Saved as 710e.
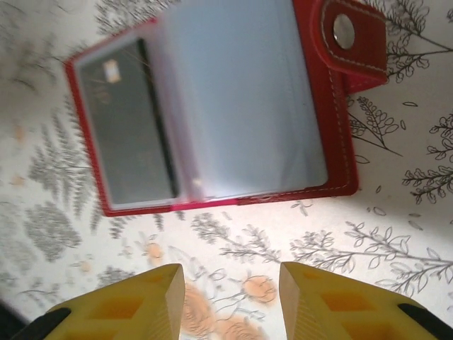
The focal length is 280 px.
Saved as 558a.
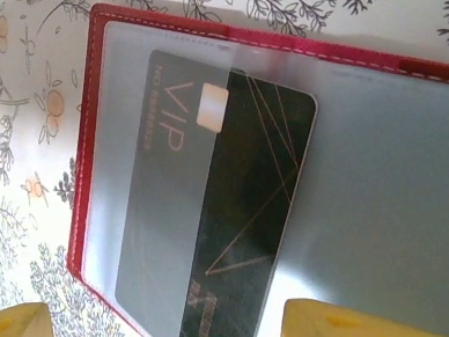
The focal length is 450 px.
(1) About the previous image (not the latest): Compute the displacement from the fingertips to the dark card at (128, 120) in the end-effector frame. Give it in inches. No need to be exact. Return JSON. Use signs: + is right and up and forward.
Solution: {"right_in": -2, "up_in": 1, "forward_in": 3}
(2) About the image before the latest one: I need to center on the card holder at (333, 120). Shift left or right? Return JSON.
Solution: {"answer": "right"}
